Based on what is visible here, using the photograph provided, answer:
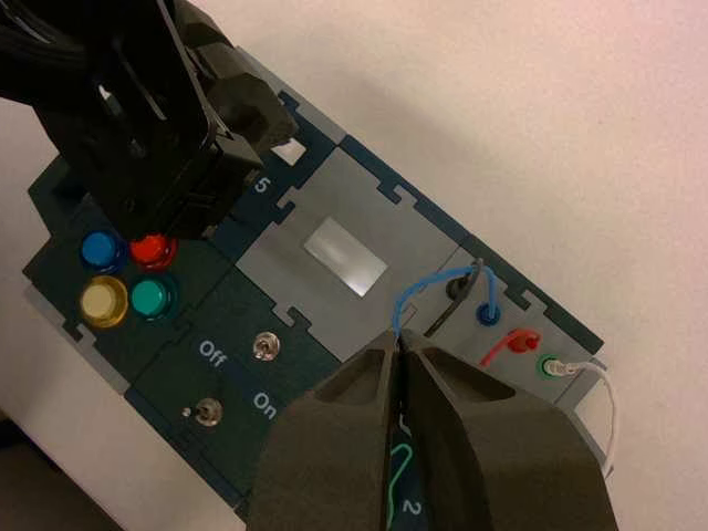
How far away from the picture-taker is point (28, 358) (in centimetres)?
40.2

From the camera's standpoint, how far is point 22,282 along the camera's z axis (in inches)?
16.17

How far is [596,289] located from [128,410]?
0.380 metres

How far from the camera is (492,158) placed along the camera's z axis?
36.7 centimetres

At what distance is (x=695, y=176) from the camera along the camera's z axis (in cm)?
34.6

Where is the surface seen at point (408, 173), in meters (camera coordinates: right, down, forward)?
(0.044, -0.074, 0.375)

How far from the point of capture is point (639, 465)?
32.8cm

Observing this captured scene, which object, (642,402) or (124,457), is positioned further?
(124,457)

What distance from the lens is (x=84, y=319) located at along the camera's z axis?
1.004ft

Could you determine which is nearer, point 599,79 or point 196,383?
point 196,383

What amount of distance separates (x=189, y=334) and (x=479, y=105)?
0.277 meters

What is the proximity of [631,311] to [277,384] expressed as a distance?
0.261m

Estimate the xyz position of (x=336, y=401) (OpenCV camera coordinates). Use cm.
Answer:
(-0.3, 2.6, 9.0)

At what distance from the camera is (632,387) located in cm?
33.5

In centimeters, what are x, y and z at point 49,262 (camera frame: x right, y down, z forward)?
(-20.0, -0.2, 31.4)

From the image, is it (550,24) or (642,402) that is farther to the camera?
(550,24)

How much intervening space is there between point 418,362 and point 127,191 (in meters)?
0.100

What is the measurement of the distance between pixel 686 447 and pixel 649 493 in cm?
4.2

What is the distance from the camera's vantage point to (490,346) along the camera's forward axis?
0.269 m

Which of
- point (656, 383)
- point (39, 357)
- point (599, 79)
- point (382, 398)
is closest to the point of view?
point (382, 398)

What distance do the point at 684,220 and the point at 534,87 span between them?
15.2 centimetres

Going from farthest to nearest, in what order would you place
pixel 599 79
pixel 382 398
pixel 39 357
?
pixel 39 357, pixel 599 79, pixel 382 398

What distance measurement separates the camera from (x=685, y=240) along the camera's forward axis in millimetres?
341
